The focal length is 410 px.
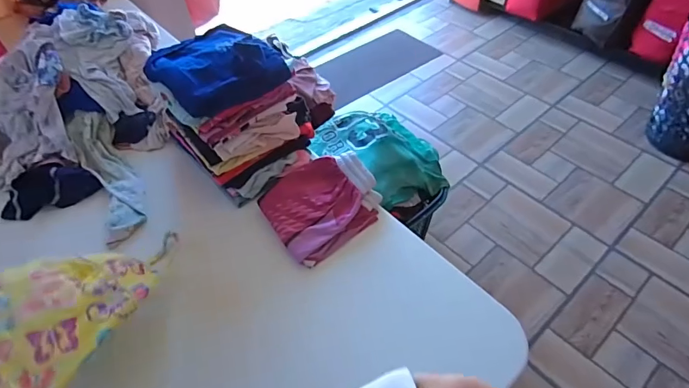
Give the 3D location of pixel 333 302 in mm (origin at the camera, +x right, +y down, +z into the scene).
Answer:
(-20, 190, 726)

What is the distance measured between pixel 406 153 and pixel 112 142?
29.75 inches

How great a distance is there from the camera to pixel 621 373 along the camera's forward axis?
4.252 feet

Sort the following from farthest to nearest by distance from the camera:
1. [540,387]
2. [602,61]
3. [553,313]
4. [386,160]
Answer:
[602,61] > [553,313] > [540,387] > [386,160]

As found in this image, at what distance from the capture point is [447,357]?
26.85 inches

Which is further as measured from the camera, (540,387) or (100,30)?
(540,387)

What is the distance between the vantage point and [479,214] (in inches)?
66.87

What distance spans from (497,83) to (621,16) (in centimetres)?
67.7

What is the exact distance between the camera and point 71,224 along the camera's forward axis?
2.686ft

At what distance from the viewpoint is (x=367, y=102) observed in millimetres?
2164

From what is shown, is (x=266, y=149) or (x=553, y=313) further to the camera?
(x=553, y=313)

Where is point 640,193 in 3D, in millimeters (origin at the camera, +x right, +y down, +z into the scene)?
(1232, -1, 1724)

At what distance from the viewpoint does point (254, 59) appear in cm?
74.2

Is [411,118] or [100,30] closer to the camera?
[100,30]

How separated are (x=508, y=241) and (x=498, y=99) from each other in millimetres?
868

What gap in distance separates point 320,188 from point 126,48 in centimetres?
60.5

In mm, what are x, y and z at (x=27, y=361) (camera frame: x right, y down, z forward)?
(-412, 217, 538)

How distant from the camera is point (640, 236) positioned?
5.262 ft

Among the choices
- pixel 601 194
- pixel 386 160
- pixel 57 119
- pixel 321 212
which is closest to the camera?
pixel 321 212

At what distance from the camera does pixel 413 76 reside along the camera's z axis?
231.6cm

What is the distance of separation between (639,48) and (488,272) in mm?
1513

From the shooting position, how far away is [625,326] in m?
1.387

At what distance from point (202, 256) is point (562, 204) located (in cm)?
151.7
